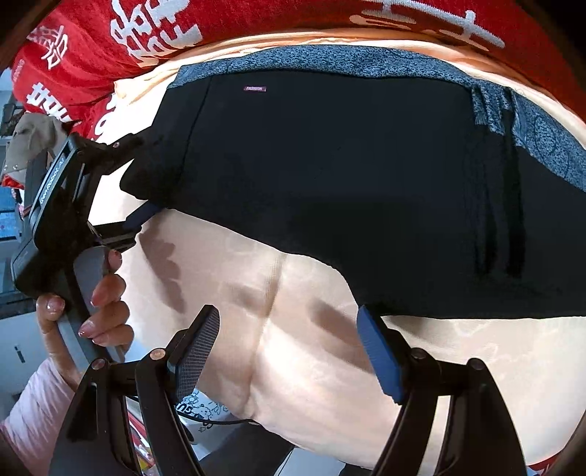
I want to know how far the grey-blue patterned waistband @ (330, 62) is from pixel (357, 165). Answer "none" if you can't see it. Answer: 0.101 meters.
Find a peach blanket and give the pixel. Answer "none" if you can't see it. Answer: (293, 348)
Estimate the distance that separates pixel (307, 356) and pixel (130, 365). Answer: 0.149 meters.
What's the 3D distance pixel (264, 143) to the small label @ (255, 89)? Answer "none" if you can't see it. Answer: 0.061 meters.
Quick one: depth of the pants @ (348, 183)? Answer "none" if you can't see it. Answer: 0.142 meters.
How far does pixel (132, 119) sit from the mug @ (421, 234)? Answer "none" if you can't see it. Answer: none
